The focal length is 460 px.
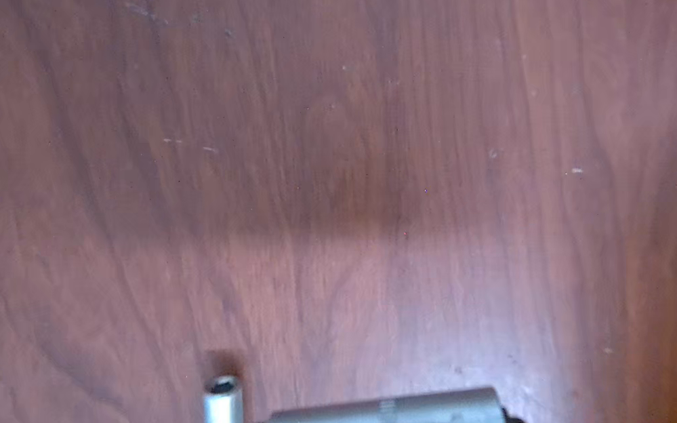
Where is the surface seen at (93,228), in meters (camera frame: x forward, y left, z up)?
(0.158, 0.077, -0.004)

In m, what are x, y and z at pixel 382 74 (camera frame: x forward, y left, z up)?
(0.136, -0.014, 0.039)

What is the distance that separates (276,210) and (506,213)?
73 mm

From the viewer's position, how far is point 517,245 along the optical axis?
0.140m

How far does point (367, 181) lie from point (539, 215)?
0.181ft

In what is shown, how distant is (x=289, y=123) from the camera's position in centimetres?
14.2

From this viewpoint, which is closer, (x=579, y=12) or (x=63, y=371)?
(x=579, y=12)

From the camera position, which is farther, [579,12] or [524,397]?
[524,397]

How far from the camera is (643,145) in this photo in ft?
0.423

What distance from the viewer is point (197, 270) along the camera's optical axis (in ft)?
0.511

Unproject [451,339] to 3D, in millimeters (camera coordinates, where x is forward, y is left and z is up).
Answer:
(149, -38, -39)

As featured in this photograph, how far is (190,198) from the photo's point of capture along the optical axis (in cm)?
15.2

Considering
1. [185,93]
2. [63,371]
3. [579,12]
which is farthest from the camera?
[63,371]

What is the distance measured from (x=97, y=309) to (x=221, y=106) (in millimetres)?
76

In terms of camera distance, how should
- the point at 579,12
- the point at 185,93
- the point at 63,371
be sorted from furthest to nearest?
the point at 63,371 → the point at 185,93 → the point at 579,12

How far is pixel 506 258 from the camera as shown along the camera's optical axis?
0.141 meters

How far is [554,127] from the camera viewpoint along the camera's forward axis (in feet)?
0.432

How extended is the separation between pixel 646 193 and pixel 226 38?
5.41 inches

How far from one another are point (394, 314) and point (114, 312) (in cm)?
9.2

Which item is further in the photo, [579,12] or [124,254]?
[124,254]

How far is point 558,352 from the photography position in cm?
14.5

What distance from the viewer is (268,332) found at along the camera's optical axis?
0.157 meters
